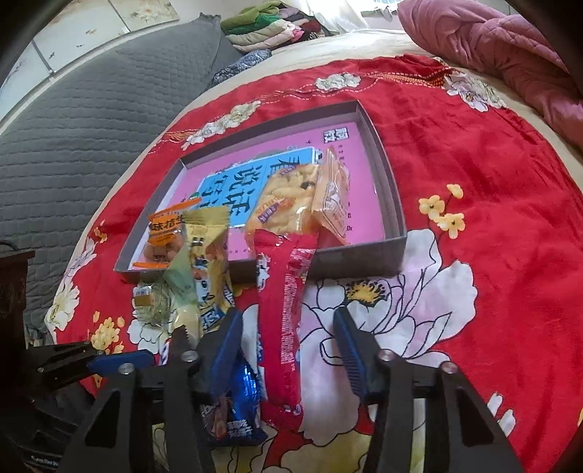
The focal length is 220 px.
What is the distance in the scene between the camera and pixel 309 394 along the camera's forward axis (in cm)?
11.2

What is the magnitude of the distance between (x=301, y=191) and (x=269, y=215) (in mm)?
31

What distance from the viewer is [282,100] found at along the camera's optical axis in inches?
13.94

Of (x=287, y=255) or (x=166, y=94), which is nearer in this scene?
(x=287, y=255)

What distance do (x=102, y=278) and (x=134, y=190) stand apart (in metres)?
0.25

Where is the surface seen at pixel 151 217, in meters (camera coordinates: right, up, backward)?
(-0.161, 0.044, -0.224)

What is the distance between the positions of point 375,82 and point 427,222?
0.32 metres

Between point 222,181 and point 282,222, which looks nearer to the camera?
point 282,222

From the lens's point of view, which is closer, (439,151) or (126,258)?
(439,151)

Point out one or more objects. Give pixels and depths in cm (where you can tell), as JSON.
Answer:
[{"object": "long red packet", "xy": [286, 313], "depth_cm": 11.2}, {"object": "grey padded headboard", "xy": [73, 120]}, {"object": "blue packet", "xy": [230, 411], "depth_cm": 9.3}, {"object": "orange nut pack", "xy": [166, 233], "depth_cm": 19.1}, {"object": "pink floor", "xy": [367, 191], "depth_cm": 17.4}, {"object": "yellow puffed-snack bag", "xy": [288, 197], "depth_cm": 15.8}]

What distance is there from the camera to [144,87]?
61.6 centimetres

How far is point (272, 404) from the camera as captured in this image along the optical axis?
0.10 m

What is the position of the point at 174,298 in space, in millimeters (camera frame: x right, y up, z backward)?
(-109, -41, -190)

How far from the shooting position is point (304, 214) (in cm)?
14.4

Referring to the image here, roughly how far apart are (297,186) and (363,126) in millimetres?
131

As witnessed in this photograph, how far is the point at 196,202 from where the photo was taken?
22.5 cm

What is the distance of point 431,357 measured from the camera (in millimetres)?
94

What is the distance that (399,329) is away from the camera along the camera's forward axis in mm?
112
